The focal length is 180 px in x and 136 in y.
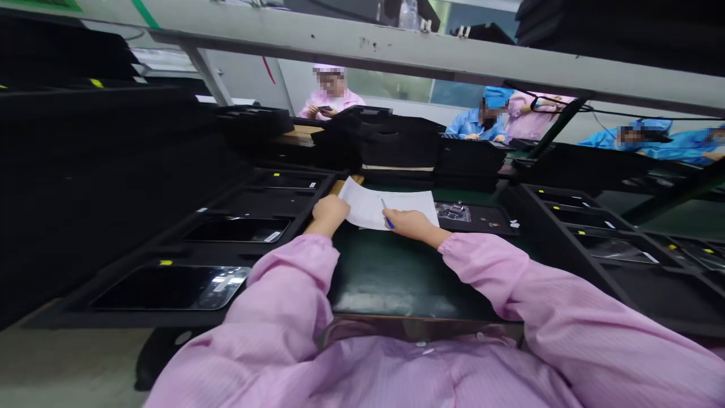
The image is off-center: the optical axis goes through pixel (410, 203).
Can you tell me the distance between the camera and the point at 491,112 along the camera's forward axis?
1.280 metres

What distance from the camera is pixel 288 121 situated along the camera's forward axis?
92.7cm

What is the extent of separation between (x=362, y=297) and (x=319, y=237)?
0.525ft

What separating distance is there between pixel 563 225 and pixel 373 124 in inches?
21.50

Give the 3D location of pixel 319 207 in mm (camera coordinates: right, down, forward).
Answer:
(-182, 10, 362)

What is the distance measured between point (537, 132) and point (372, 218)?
176.7 cm

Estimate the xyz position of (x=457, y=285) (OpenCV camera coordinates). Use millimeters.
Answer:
(93, 206, 344)

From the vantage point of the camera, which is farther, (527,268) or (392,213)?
(392,213)

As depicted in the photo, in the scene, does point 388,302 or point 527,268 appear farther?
point 388,302

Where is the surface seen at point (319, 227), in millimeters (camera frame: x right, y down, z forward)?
(-160, 54, 320)

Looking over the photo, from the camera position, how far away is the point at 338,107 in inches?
48.64

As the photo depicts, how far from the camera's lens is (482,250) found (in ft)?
0.932

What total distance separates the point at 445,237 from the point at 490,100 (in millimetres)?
1395

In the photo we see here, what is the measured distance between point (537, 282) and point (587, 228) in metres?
0.331

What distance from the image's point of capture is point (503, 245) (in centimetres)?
29.7

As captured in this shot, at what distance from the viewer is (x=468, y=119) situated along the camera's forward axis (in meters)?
1.450

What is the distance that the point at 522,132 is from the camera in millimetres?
1559

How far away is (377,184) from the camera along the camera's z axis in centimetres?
64.6

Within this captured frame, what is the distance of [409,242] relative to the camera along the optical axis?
17.08 inches

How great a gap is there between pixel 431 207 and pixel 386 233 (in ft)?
0.540
